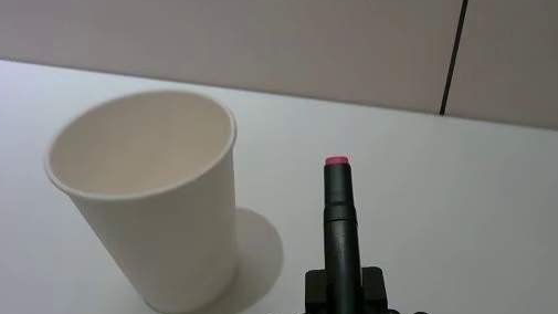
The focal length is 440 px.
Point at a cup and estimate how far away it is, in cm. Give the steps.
Pixel: (143, 163)
Opposite edges: (107, 103), (236, 269)
Apparent size = sqrt((236 - 107)**2 + (269 - 103)**2) = 210 px
Actual size ~ 14.6 cm
Distance = focal length * actual size / apparent size = 440 * 14.6 / 210 = 30.6 cm
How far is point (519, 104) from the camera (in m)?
0.46
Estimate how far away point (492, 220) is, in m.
0.37
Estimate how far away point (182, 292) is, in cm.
29.1
